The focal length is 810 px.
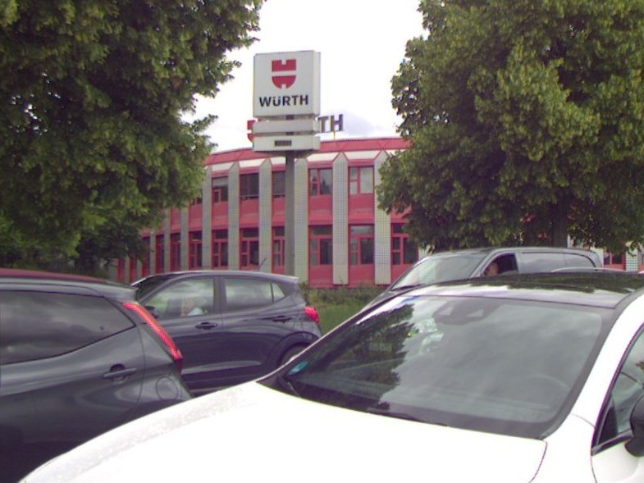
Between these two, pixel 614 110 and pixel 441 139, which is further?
pixel 441 139

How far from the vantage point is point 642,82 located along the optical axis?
55.8ft

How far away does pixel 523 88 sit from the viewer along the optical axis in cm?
1609

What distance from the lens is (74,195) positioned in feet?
42.4

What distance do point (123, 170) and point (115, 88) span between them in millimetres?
1472

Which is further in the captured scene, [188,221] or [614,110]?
[188,221]

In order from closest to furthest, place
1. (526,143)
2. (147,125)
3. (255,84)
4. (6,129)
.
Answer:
(6,129) → (147,125) → (526,143) → (255,84)

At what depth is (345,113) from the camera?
42.4m

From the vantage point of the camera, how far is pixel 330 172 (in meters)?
43.6

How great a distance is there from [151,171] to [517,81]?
25.6ft

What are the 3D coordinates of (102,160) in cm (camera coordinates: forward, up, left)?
(1160, 111, 311)

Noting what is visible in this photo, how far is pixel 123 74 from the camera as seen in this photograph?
11.1 metres

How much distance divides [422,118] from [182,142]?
36.1 feet

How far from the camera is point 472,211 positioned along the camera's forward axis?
61.2ft

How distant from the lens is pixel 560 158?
1756cm

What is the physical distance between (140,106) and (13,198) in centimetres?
304

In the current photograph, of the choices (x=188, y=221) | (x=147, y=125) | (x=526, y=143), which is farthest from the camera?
(x=188, y=221)

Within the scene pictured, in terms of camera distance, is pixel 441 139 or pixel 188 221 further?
pixel 188 221

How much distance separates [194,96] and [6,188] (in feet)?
10.8

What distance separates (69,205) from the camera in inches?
558

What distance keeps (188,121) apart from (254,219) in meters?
30.1

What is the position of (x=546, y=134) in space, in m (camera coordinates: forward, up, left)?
(16.56, 2.08, -4.57)

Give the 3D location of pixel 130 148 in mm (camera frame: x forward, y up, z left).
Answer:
(11715, 1280, 2748)
